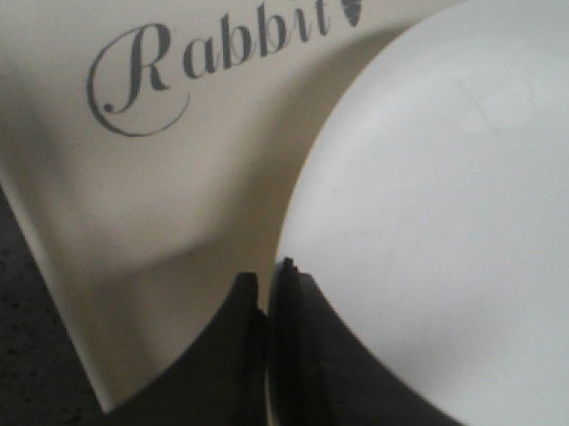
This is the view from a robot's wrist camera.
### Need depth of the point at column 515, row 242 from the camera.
Roughly 7.4 inches

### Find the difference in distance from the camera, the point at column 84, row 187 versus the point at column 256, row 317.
Roughly 1.5 inches

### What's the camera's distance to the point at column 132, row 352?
Roughly 5.6 inches

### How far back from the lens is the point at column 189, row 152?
Roughly 6.1 inches

